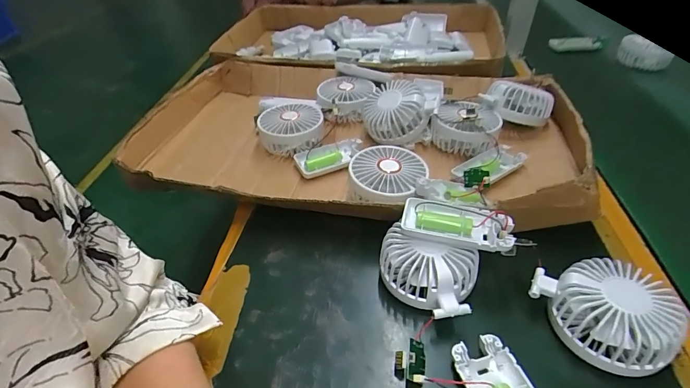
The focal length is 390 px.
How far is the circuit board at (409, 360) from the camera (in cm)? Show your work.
Opposite edges: (410, 338), (410, 387)
Physical span ≈ 3.8 cm
Span in pixels = 387 - 338 = 49 px
Depth = focal length · physical span / span in pixels = 390 · 3.8 / 49 = 30.2 cm
